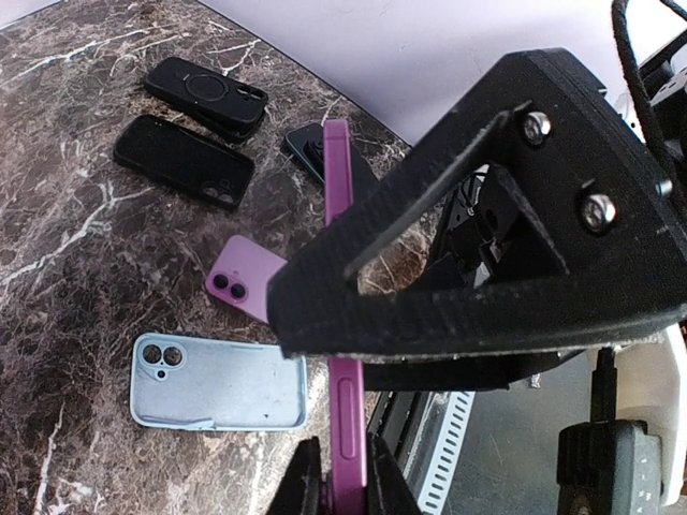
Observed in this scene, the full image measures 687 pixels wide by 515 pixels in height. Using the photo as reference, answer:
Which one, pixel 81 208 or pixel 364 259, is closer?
pixel 364 259

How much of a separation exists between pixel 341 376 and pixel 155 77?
0.435 meters

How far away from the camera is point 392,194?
6.7 cm

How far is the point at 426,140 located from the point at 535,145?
23mm

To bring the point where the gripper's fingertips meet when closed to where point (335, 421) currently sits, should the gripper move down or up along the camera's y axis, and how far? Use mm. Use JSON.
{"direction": "up", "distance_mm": 19}

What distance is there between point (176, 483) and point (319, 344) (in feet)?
0.866

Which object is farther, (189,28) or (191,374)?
(189,28)

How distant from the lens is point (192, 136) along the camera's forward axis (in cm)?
37.9

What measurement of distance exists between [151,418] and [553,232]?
0.953ft

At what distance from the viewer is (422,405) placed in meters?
0.374

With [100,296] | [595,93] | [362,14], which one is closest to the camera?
[595,93]

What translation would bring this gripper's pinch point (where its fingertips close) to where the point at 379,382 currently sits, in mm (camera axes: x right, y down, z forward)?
(17, -1, 60)

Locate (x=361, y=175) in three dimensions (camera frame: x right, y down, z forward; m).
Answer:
(0.035, -0.108, 0.468)

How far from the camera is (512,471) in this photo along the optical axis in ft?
1.273

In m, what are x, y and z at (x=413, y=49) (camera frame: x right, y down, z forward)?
(0.130, -0.343, 0.528)

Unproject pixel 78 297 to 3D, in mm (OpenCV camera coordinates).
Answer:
(-215, 32, 258)

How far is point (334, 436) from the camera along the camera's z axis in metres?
0.073

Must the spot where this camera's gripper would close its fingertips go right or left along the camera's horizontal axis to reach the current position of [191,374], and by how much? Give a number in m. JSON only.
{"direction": "left", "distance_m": 0.120}

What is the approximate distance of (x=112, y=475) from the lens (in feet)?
0.696

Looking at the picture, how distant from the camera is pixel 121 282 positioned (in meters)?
0.284

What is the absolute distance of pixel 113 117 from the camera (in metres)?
0.345

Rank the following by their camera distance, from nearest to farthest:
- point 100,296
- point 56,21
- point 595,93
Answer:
point 595,93, point 100,296, point 56,21

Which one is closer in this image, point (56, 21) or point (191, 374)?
point (191, 374)

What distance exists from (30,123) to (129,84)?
135 mm

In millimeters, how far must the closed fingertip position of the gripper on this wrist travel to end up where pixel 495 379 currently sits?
90

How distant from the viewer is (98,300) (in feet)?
0.875

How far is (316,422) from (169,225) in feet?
0.754
